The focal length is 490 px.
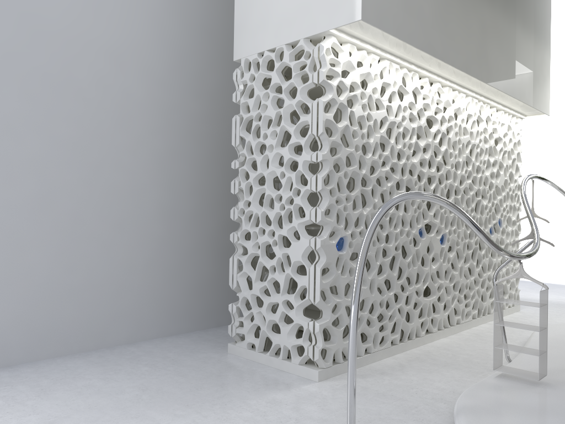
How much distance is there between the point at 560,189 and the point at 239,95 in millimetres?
4584

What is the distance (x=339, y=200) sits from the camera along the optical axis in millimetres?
4573

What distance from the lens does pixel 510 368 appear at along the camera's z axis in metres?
4.15

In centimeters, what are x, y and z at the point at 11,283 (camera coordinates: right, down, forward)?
(-256, 68, 463)

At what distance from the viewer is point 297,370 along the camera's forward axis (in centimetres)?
450

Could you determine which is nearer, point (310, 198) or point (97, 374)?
point (97, 374)

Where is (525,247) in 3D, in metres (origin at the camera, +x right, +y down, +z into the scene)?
(2.38, 0.34, 4.80)

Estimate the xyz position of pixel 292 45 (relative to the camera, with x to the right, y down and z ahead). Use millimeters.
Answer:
(98, -1604, 4718)

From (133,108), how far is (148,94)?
270 mm

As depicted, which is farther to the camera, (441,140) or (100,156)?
(441,140)

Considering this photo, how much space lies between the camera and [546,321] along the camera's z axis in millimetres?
3980

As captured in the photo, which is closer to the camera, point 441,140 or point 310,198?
point 310,198

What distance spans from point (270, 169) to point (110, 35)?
2357 millimetres

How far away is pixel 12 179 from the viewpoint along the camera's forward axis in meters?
4.63

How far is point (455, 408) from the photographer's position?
3473mm

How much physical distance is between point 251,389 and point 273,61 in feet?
10.8

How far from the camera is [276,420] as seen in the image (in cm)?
351

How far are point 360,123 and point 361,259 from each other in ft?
6.73

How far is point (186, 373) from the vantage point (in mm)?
4503

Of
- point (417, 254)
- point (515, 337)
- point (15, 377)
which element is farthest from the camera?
point (515, 337)

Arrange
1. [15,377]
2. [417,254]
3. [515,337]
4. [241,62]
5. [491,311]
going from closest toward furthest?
[15,377] < [241,62] < [417,254] < [515,337] < [491,311]

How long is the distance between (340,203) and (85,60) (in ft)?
10.0

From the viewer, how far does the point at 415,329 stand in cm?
553
